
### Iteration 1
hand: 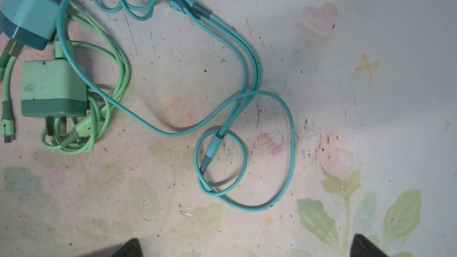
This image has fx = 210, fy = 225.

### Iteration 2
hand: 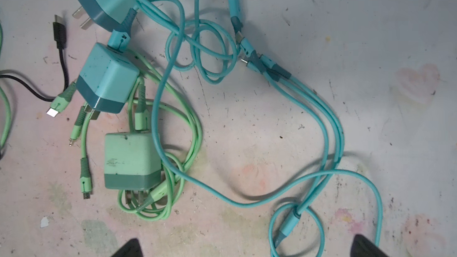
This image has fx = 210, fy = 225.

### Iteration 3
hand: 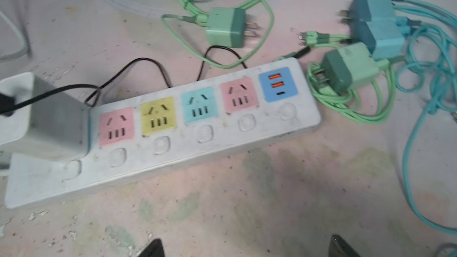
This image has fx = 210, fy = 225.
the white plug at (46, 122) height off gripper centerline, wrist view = up by 1.6 cm
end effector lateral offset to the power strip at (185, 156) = left by 5.2 cm
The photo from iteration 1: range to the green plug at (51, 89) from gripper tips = 19.8 cm
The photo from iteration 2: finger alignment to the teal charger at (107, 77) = left by 11.0 cm, up by 4.4 cm
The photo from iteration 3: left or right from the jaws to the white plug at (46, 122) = left
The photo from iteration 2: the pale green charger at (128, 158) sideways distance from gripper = left by 9.4 cm
